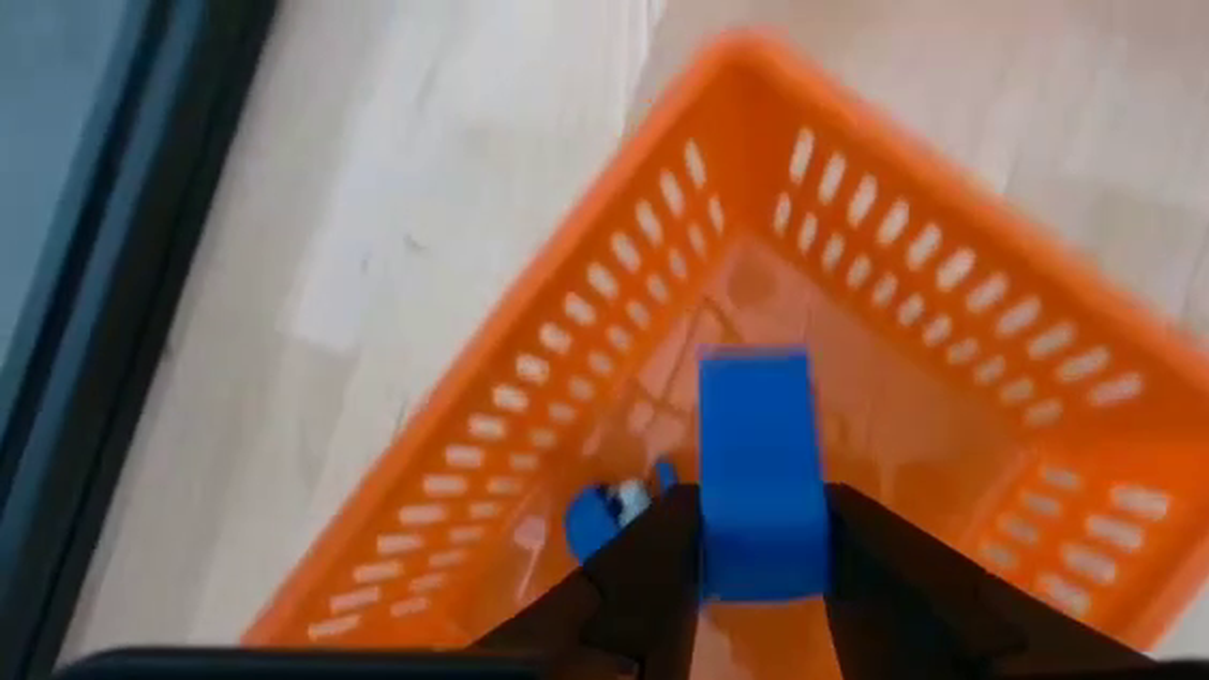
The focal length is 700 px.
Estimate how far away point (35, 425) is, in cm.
16.5
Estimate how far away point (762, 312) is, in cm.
16.6
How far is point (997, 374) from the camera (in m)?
0.147
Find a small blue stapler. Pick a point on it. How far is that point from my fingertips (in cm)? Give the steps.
Where the fingertips would meet: at (756, 514), depth ~ 11.0 cm
Small blue stapler: at (762, 472), depth ~ 9.3 cm
Ahead = object depth - fingertip depth = 9.3 - 11.0 = -1.7 cm
Right of the fingertips ~ -0.1 cm
Down from the fingertips ~ -0.8 cm
Total distance = sqrt(ahead**2 + right**2 + down**2) = sqrt((-1.7)**2 + (-0.1)**2 + (-0.8)**2) = 1.9 cm
